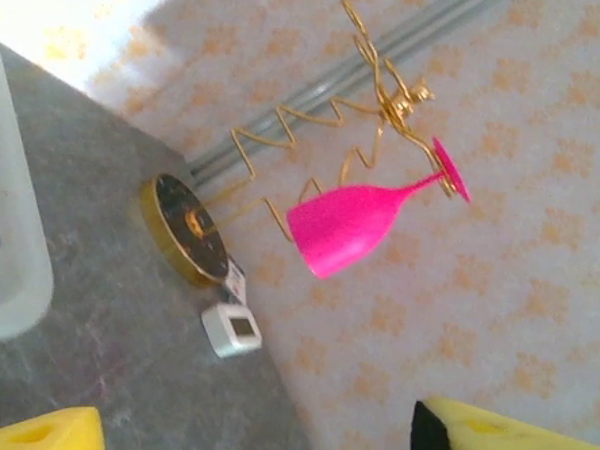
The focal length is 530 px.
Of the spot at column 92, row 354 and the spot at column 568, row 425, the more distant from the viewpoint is the spot at column 568, row 425.
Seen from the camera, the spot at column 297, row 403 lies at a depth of 76 centimeters.
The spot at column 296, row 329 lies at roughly 78 centimeters from the camera.
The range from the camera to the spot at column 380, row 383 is 73 centimeters.
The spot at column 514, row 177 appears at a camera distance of 73 centimeters.
